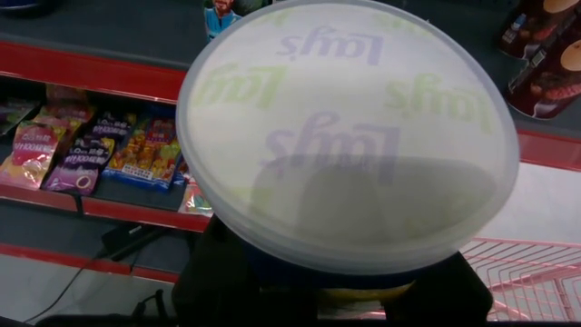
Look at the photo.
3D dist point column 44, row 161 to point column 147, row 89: 53 centimetres
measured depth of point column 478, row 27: 49 centimetres
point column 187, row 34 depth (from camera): 40 centimetres
